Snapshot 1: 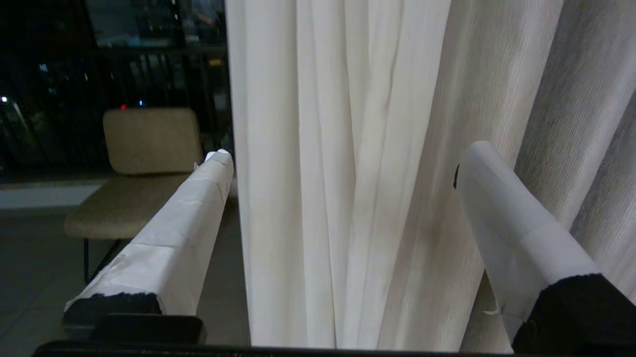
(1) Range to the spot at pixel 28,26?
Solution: About 1.73 metres.
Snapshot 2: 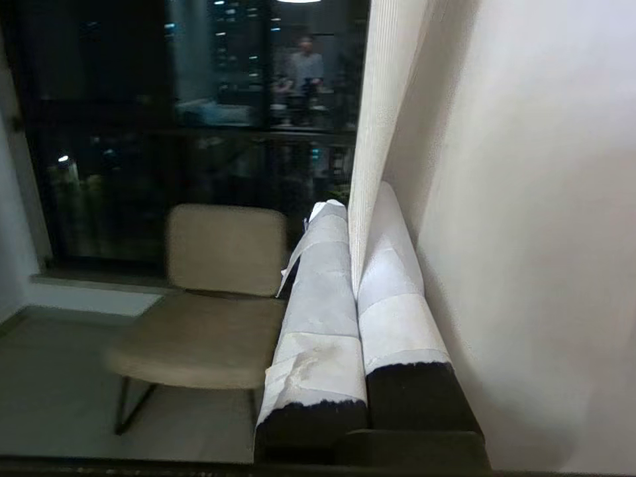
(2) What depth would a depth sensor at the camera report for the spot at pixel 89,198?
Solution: About 2.16 metres.
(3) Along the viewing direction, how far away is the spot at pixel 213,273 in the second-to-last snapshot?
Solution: About 1.75 metres.
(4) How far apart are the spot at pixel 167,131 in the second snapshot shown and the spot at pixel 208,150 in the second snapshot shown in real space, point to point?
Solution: About 0.21 metres.
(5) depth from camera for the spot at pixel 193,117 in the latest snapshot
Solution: About 1.93 metres.
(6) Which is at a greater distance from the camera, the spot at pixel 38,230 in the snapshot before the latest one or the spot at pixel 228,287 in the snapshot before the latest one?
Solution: The spot at pixel 38,230 in the snapshot before the latest one.
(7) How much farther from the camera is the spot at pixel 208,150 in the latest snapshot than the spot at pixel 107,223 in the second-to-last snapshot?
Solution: 0.45 metres.
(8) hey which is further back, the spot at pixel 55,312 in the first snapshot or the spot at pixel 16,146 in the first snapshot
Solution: The spot at pixel 16,146 in the first snapshot.
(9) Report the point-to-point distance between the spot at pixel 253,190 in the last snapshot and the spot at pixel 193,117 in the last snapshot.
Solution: About 0.42 metres.
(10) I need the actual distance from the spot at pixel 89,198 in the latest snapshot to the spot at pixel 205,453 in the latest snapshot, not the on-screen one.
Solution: About 1.39 metres.
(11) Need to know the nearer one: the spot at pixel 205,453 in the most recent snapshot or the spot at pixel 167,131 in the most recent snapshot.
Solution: The spot at pixel 205,453 in the most recent snapshot.
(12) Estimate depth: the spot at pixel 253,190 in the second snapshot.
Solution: About 2.04 metres.
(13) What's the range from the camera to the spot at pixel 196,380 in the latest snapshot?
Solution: About 1.43 metres.
